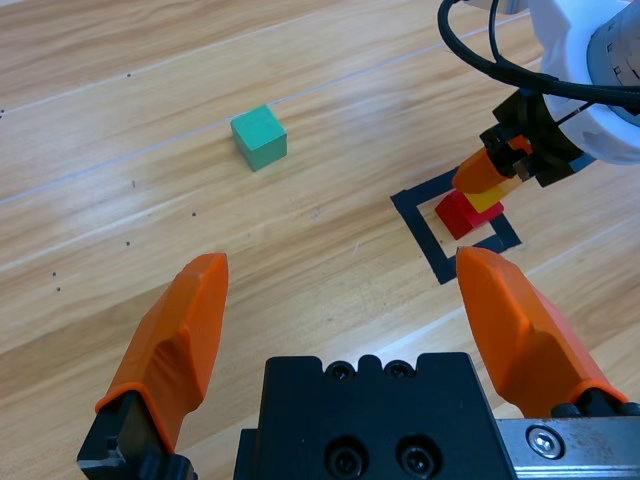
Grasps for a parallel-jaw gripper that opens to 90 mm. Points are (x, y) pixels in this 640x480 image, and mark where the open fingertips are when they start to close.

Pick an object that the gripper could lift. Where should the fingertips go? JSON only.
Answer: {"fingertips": [[228, 131], [292, 159]]}

